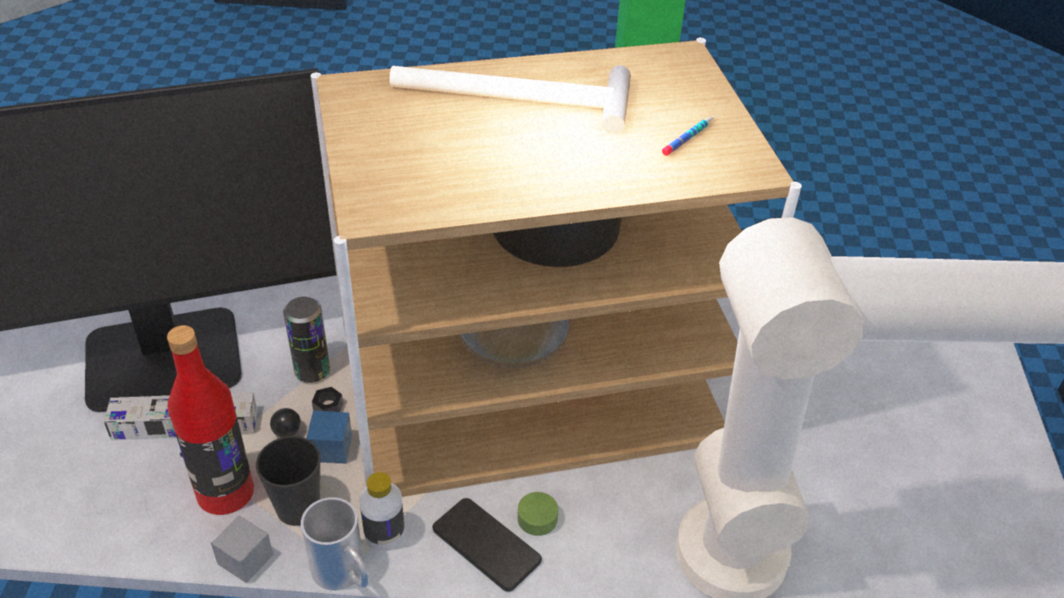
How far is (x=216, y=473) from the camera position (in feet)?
4.377

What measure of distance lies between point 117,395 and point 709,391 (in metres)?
0.857

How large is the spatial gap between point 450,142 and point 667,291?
0.314 meters

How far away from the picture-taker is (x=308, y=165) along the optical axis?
1.422 m

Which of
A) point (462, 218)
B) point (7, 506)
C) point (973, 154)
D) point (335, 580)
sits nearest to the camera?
point (462, 218)

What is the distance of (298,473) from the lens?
1401mm

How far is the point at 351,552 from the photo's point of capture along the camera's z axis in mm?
1257

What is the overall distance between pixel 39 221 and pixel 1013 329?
1163mm

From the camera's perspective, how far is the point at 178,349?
1.207 meters

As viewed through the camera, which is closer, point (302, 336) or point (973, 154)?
point (302, 336)

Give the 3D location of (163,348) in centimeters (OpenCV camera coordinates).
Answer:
(-55.1, 7.4, 158.1)

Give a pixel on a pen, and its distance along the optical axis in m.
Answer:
[686,136], 1.233 m

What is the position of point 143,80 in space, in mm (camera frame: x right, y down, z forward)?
(-1381, -778, 3762)

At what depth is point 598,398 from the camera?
60.62 inches

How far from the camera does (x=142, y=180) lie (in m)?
1.365

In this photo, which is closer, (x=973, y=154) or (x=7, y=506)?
(x=7, y=506)

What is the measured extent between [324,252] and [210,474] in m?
0.365

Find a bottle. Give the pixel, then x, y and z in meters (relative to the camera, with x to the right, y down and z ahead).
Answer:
(381,512), at (-0.185, 0.264, 1.307)

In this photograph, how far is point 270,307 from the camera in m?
1.676
